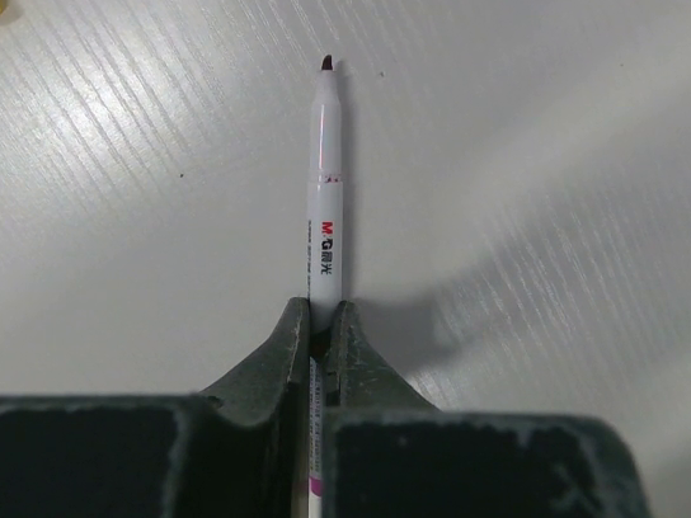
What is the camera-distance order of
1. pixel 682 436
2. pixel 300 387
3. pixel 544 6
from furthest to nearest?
1. pixel 682 436
2. pixel 544 6
3. pixel 300 387

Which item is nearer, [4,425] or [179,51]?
[4,425]

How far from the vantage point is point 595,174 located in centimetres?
13.9

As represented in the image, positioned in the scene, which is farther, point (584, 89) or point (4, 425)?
point (584, 89)

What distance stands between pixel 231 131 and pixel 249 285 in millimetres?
46

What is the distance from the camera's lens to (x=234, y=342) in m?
0.157

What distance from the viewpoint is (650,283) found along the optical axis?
146 millimetres

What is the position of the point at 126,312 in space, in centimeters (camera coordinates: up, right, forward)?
(-1.7, -6.9, 15.6)

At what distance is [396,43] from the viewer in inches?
5.26

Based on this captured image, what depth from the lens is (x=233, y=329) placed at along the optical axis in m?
0.156

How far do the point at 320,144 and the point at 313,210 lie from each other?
1.9 cm

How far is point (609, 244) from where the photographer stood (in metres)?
0.144

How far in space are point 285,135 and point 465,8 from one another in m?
0.059

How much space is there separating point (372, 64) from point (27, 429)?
0.124 m

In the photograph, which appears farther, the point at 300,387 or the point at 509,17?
the point at 509,17

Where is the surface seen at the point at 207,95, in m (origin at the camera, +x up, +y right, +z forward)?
(0.046, -0.039, 0.139)

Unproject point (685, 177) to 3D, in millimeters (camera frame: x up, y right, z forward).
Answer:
(23, 96, 138)

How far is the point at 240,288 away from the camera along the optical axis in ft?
0.501

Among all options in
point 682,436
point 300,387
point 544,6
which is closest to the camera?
point 300,387

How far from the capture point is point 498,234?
14.5 centimetres

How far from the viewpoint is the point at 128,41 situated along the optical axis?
0.450 feet

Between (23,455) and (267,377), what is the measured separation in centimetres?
5.6

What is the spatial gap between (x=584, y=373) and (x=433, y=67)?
0.340 ft
